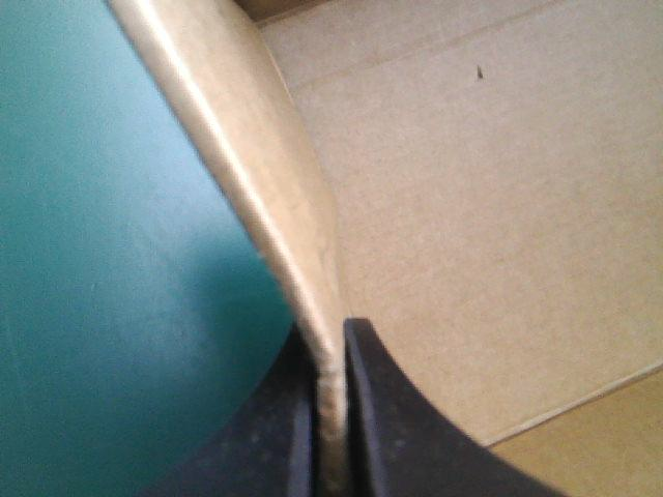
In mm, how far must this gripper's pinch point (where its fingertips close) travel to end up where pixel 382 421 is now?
45

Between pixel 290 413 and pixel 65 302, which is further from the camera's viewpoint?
pixel 65 302

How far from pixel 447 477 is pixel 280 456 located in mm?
21

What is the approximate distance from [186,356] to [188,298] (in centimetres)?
2.9

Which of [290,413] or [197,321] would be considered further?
[197,321]

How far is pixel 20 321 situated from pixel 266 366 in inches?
4.72

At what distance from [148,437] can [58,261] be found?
97mm

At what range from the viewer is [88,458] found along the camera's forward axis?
0.239 meters

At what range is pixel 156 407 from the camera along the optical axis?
0.823 feet

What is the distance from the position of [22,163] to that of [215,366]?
145 millimetres

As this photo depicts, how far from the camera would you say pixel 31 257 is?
25.6 centimetres

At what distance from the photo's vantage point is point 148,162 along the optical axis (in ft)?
0.920

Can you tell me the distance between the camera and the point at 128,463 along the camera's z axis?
24.2 cm

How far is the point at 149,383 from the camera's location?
0.253 metres

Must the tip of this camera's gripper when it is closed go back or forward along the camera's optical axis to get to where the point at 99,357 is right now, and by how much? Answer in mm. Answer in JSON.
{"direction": "forward", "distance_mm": 130}

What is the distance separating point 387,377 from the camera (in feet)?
0.291

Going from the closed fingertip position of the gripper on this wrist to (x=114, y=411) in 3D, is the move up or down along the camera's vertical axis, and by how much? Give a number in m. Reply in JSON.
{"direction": "down", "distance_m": 0.058}

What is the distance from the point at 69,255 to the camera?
10.22 inches

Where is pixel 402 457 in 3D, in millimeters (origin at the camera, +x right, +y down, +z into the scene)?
(10, 30, 66)

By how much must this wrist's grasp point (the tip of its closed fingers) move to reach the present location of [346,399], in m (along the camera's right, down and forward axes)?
(0.002, 0.000, -0.028)

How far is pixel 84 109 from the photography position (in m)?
0.280

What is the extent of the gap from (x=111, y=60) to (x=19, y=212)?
97 mm

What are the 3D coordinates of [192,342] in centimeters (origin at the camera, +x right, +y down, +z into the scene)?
(-6.9, 6.1, 26.2)

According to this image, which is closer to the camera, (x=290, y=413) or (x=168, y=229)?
(x=290, y=413)

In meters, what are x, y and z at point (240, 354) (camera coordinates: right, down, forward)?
(-0.045, 0.068, 0.266)
